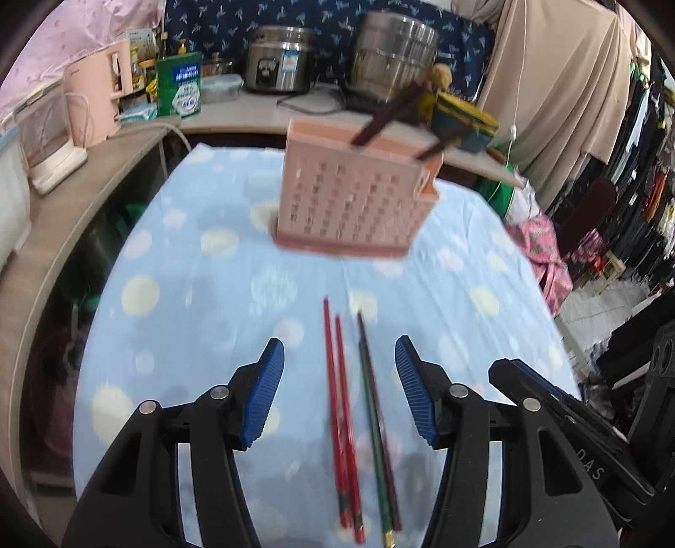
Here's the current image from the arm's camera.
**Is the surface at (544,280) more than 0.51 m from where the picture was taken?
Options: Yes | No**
Yes

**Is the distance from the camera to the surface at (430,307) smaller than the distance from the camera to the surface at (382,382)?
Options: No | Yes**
No

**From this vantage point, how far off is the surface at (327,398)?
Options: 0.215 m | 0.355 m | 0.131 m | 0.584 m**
0.215 m

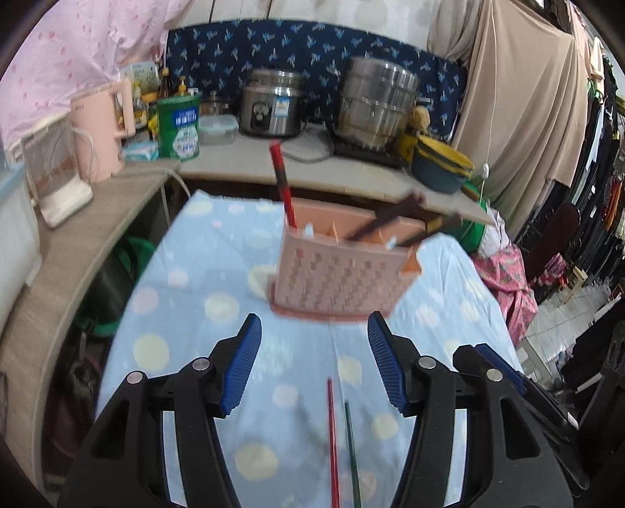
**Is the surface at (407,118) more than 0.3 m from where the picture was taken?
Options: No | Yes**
Yes

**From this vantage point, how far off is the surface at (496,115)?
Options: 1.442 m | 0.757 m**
0.757 m

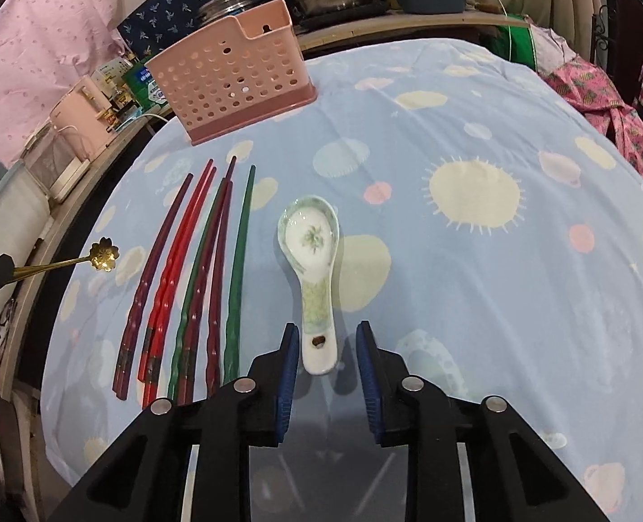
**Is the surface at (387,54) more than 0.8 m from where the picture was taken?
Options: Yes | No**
No

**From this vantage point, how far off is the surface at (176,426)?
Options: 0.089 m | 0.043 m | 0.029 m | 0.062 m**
0.062 m

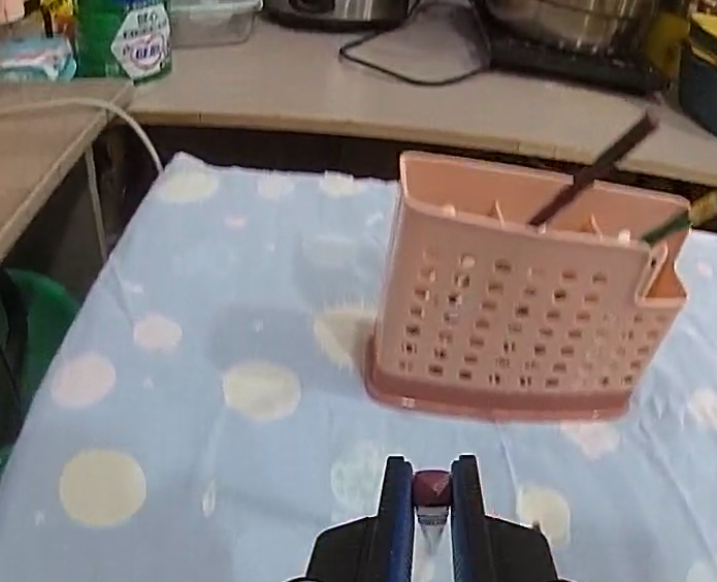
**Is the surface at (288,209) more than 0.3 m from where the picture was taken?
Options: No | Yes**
Yes

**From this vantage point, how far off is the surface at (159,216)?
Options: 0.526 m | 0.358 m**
0.526 m

